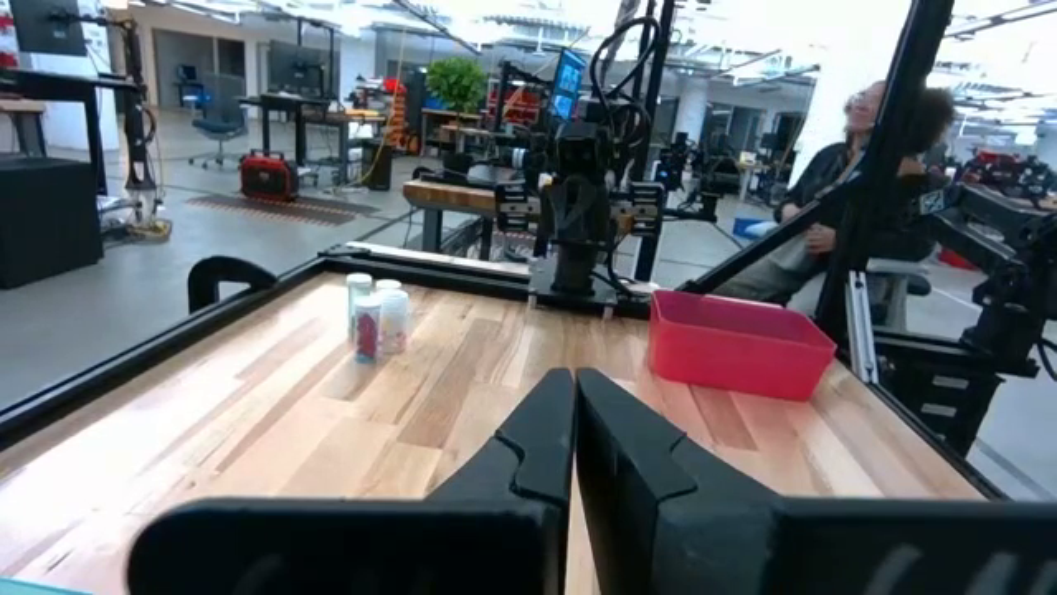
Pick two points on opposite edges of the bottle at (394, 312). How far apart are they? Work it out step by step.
Real size ~ 6.9 cm
Edges: (394, 290), (394, 352)
Size in the image = 352 - 290 = 62 px
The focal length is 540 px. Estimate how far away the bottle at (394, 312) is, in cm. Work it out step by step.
Depth = focal length * real size / size in the image = 540 * 6.9 / 62 = 60.1 cm
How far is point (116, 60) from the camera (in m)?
3.622
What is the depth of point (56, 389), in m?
0.405
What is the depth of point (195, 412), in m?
0.423
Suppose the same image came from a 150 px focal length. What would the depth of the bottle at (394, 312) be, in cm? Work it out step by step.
Depth = focal length * real size / size in the image = 150 * 6.9 / 62 = 16.7 cm
